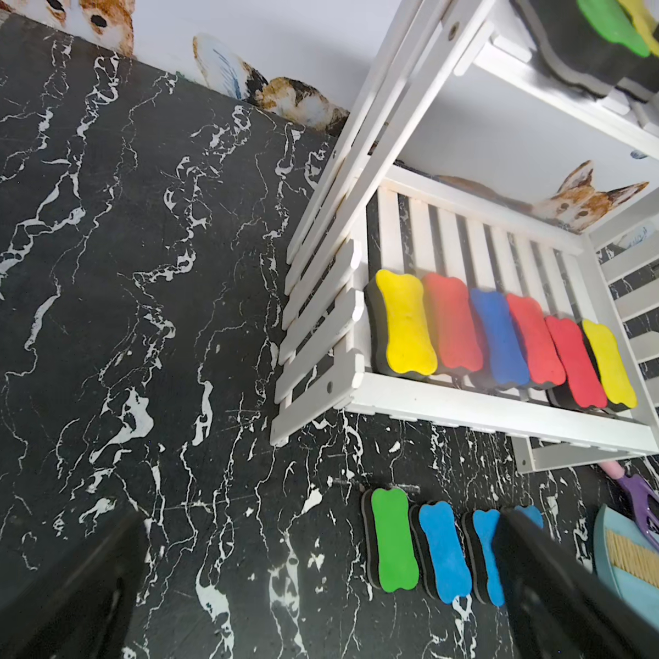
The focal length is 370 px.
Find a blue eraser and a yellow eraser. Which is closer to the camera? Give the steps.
Blue eraser: at (507, 372), depth ≈ 25.5 cm
Yellow eraser: at (620, 394), depth ≈ 29.2 cm
Compare the depths: 25.5 < 29.2
Closer to the camera: blue eraser
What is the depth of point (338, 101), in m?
0.53
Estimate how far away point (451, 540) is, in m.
0.33
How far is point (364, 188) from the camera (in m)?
0.23
